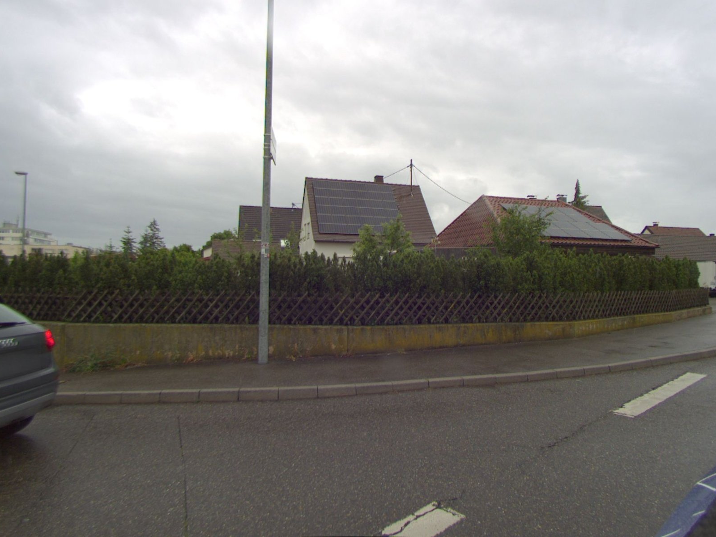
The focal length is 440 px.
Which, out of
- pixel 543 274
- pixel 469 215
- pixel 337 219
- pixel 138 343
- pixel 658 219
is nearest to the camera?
pixel 138 343

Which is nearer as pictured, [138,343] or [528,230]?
[138,343]

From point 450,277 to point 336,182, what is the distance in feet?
85.2

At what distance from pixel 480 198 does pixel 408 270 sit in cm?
1534

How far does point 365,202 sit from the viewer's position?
33.2 meters

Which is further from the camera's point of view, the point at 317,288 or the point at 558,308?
the point at 558,308

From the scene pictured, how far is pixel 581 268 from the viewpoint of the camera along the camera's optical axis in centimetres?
1037

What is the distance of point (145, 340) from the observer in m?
7.74

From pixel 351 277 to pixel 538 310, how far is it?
399 cm

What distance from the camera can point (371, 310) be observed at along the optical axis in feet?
26.1

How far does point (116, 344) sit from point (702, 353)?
33.7 feet

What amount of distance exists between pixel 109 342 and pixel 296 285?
3317 millimetres

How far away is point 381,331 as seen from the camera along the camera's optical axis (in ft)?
26.1

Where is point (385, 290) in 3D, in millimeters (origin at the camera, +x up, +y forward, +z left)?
(-383, 8292, -508)

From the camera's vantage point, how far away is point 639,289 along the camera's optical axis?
11.5 m

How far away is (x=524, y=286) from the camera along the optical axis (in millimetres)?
9088

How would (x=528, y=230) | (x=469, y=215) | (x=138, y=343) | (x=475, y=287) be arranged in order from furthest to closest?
(x=469, y=215), (x=528, y=230), (x=475, y=287), (x=138, y=343)

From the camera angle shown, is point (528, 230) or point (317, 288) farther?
point (528, 230)

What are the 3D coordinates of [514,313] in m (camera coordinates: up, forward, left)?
(-0.90, 9.30, -3.26)

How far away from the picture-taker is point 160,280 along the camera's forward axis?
26.6ft

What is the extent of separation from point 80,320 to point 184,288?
72.5 inches

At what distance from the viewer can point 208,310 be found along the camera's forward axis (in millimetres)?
7795

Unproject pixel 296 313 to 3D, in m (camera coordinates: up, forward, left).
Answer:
(-0.78, 8.00, 1.10)
